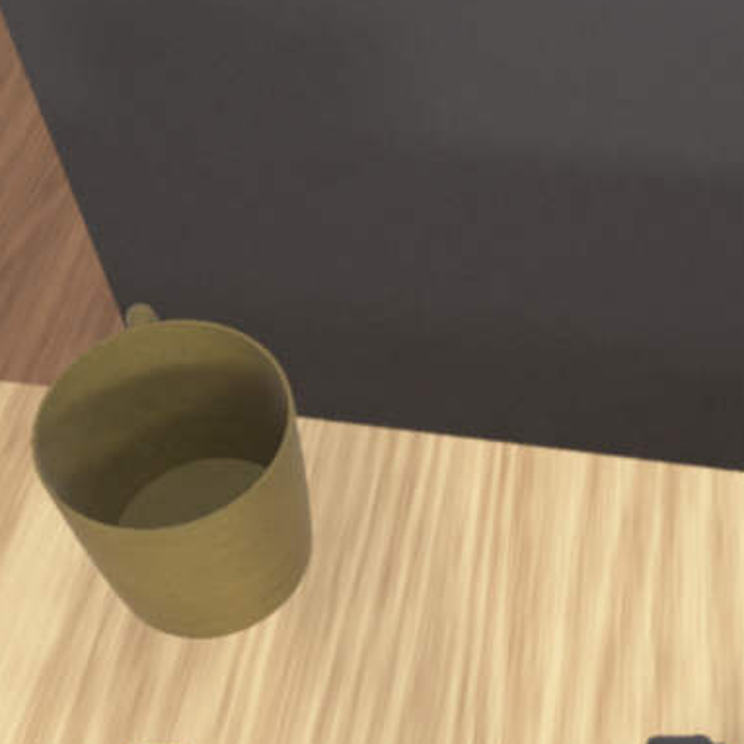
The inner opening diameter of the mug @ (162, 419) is 78 mm.
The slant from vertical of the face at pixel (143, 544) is 0°.
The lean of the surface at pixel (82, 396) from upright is 0°.
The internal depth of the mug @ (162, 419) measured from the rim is 78 mm.
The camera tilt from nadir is 38°.
